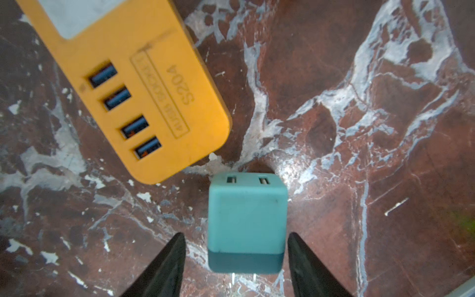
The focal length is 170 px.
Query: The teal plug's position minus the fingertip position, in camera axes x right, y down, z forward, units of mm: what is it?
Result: (6, -16, -12)
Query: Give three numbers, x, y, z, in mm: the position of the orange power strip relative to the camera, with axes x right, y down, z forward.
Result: (-46, -24, 67)
